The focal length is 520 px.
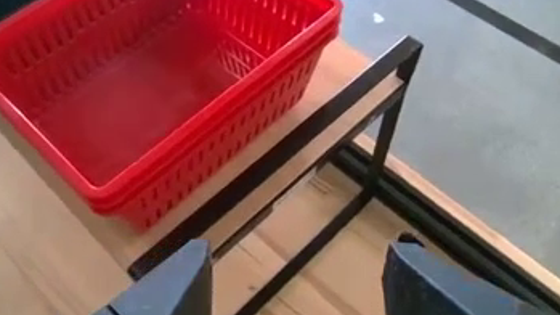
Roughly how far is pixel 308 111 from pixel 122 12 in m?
0.121

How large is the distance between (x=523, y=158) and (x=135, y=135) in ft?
4.901

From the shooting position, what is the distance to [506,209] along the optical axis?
145.6 cm

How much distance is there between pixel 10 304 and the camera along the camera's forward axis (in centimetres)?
38.7

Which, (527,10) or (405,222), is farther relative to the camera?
(527,10)

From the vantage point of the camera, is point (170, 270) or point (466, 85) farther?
point (466, 85)

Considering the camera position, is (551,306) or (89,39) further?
(551,306)

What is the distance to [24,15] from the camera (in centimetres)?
25.2

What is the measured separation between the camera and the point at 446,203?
44.1cm

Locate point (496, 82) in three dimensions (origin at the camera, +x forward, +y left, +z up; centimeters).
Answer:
(171.5, -69.4, 23.9)

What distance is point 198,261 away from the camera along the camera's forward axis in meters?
0.090

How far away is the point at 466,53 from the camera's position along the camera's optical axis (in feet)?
5.852

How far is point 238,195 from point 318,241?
196 mm

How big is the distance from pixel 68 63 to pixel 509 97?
5.366 feet

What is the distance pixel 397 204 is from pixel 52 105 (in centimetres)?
27.9

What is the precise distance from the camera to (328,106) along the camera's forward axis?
0.903ft

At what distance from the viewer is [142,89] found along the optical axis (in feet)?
0.987

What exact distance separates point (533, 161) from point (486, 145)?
0.443ft

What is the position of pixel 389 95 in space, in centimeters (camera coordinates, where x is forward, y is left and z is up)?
(31.8, -6.5, 3.7)

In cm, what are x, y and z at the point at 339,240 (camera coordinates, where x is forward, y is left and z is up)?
(42.9, -4.8, -6.8)

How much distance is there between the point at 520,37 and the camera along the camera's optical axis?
1.833 m

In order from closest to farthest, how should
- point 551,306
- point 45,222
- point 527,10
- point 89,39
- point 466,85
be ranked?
1. point 89,39
2. point 551,306
3. point 45,222
4. point 466,85
5. point 527,10

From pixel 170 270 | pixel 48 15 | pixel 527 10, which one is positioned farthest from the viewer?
pixel 527 10
